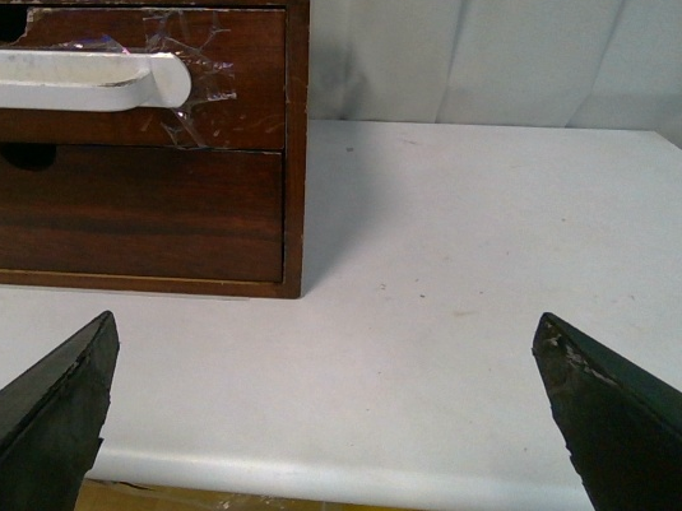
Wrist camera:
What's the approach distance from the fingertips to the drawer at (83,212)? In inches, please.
8.5 in.
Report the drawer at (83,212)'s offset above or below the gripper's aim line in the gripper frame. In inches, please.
3.9 in down.
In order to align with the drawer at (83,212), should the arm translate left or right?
Left.
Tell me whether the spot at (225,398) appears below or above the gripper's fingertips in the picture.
Below.
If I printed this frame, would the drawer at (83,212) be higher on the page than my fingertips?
Yes.
